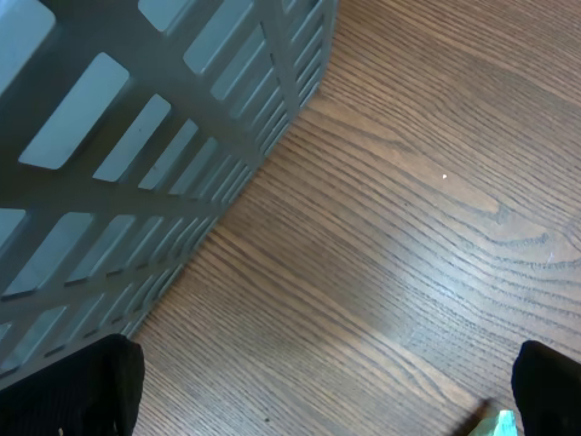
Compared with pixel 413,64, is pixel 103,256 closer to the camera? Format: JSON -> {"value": true}
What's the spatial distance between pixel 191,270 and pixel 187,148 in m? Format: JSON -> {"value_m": 0.152}
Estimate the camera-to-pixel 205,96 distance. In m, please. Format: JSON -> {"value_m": 0.144}
